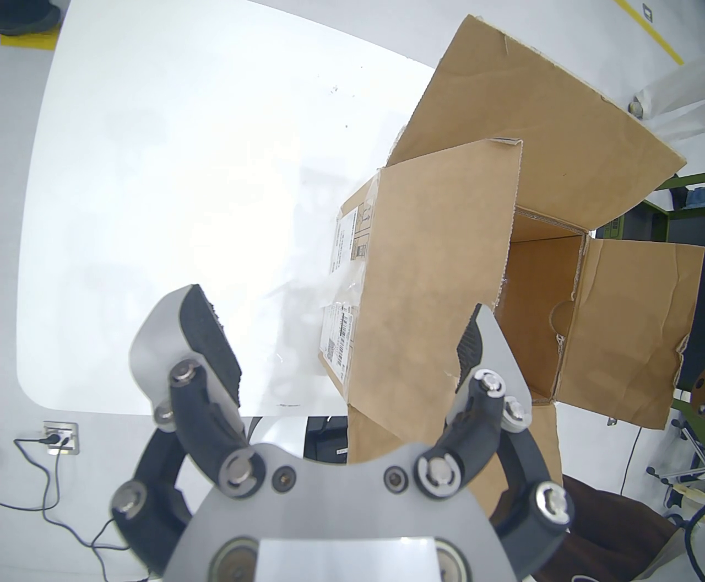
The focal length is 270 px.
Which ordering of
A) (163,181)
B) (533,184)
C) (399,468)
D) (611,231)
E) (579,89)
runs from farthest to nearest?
1. (611,231)
2. (163,181)
3. (533,184)
4. (579,89)
5. (399,468)

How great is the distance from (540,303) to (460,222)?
0.952ft

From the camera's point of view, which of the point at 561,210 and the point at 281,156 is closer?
the point at 561,210

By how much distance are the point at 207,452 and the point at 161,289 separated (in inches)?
13.94

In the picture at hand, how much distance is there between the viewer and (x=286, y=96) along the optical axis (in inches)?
14.47

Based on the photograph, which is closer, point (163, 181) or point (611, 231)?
point (163, 181)

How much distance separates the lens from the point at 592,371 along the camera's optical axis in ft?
1.06

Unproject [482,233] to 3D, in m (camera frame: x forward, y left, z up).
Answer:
(0.174, -0.094, 0.041)

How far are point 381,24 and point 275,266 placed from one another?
1329 millimetres

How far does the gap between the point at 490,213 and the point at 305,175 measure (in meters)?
0.29

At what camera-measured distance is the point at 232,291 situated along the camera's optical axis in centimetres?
37.2

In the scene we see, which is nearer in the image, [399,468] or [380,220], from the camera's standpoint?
[399,468]

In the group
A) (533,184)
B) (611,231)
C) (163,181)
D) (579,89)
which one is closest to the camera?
(579,89)

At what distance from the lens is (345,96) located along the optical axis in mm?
390

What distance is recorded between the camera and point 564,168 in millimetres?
241

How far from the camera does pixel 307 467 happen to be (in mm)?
60

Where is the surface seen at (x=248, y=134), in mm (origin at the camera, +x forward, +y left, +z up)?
(359, 131, 223)

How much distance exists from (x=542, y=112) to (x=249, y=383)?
0.45m

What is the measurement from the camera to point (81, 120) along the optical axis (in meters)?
0.30

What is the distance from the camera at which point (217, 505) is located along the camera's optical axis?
5.5cm

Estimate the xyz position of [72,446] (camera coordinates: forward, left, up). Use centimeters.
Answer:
(81.8, 92.2, -52.0)

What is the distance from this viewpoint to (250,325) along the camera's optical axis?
383 millimetres

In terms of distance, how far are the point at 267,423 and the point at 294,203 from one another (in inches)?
24.10
